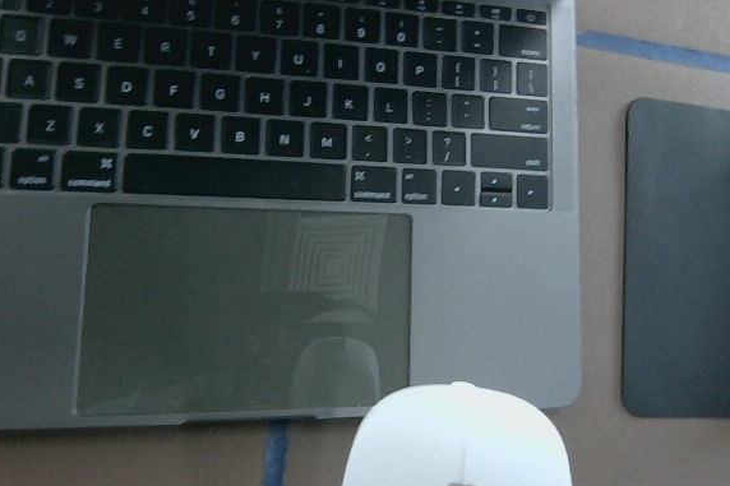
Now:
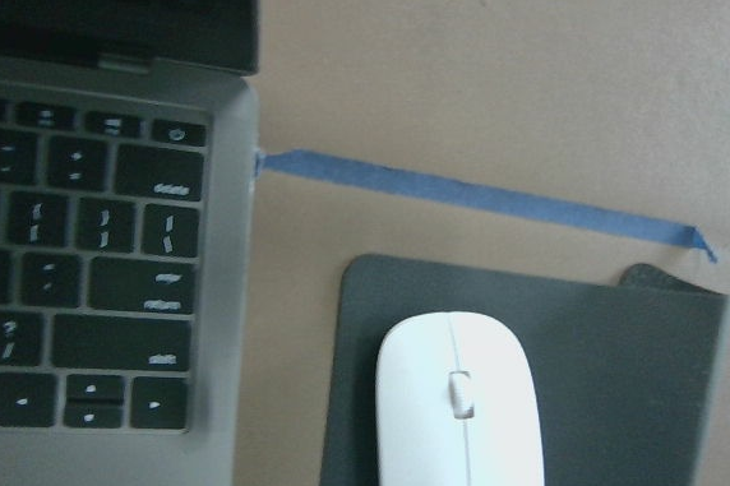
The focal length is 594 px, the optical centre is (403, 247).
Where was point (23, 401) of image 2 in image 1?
[457, 188]
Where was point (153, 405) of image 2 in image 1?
[529, 192]
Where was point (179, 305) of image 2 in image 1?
[540, 127]
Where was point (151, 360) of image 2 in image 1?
[526, 163]
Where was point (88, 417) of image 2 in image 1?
[493, 200]
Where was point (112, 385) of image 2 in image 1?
[506, 179]
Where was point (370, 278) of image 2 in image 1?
[643, 114]
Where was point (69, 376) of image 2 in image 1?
[481, 173]
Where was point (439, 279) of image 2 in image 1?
[685, 115]
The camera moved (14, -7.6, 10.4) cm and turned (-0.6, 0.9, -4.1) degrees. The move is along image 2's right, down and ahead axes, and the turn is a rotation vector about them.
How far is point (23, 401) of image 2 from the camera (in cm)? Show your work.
Match in image 1: (457, 188)
Lens distortion: small
Without the rotation = (457, 188) rotated by (0.6, -0.9, 4.1) degrees = (452, 185)
Disparity in x = 452 - 23 = 429 px
Pixels from centre = 452 - 403 = 49 px
Depth = (focal length * move right - pixels from centre * move ahead) / disparity = (594 * 14 - 49 * 10.4) / 429 = (8316 - 509.6) / 429 = 7806.4 / 429 = 18.2 cm
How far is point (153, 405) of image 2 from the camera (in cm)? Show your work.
Match in image 1: (529, 192)
Lens distortion: small
Without the rotation = (529, 192) rotated by (0.6, -0.9, 4.1) degrees = (523, 195)
Disparity in x = 523 - 153 = 370 px
Pixels from centre = 523 - 403 = 120 px
Depth = (focal length * move right - pixels from centre * move ahead) / disparity = (594 * 14 - 120 * 10.4) / 370 = (8316 - 1248) / 370 = 7068 / 370 = 19.1 cm
